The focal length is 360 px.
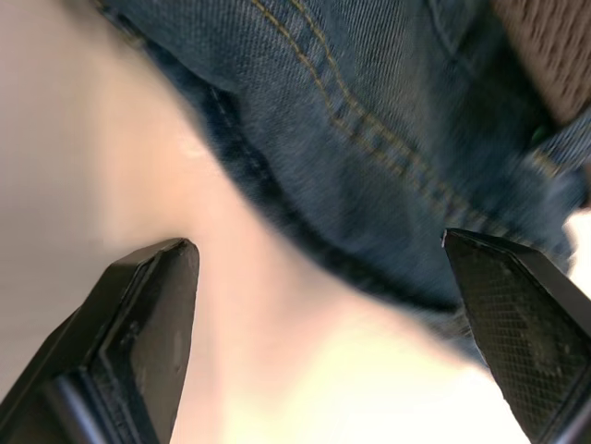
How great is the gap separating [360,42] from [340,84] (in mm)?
14

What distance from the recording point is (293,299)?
11.2cm

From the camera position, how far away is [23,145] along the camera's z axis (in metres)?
0.075

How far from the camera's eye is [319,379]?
0.122 m

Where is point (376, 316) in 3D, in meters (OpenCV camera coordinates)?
(0.029, 0.035, 0.127)

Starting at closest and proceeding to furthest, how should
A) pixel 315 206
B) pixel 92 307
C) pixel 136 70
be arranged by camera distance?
pixel 92 307 < pixel 136 70 < pixel 315 206

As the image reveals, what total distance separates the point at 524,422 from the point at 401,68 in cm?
9.4

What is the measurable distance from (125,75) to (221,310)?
0.064 m

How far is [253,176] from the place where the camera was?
3.78 inches

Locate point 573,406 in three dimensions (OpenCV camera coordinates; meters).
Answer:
(0.045, 0.030, 0.058)

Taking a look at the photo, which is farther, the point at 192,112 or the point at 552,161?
the point at 552,161

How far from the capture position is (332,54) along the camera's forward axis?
0.092 metres

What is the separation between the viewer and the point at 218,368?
0.334 feet

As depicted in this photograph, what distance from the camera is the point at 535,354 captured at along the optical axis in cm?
6.5

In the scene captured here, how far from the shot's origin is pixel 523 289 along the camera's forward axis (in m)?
0.067

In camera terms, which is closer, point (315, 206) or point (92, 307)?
point (92, 307)

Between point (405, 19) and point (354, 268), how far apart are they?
0.077m

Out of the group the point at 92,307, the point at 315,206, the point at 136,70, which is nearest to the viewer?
the point at 92,307

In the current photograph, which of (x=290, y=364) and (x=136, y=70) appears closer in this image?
(x=136, y=70)

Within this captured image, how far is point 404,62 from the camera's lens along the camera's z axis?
0.109m

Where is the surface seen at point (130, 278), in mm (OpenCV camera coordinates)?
(-30, 11, 67)

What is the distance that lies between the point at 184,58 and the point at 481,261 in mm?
82

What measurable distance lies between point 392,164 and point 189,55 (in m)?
0.065
